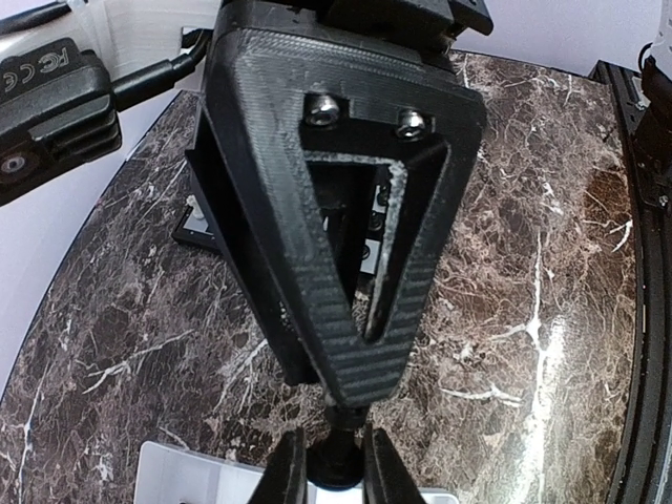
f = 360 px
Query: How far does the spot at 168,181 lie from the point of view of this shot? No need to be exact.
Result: Somewhere near 0.46 m.
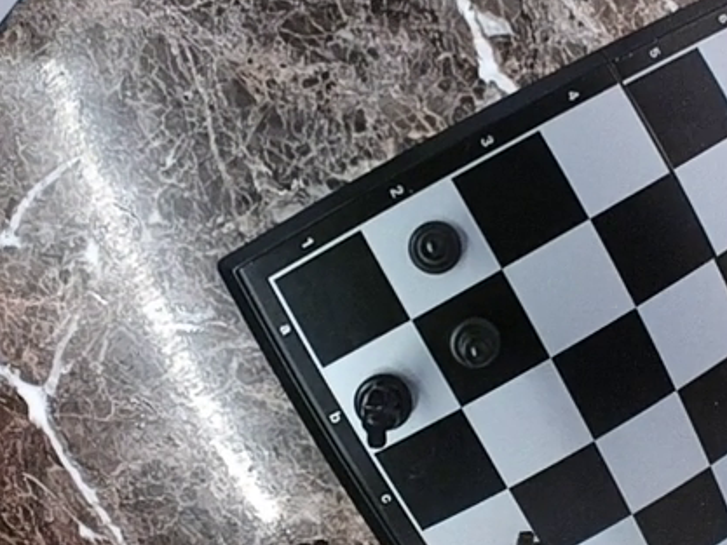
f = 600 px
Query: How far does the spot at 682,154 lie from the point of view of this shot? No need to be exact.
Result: Somewhere near 0.17 m.
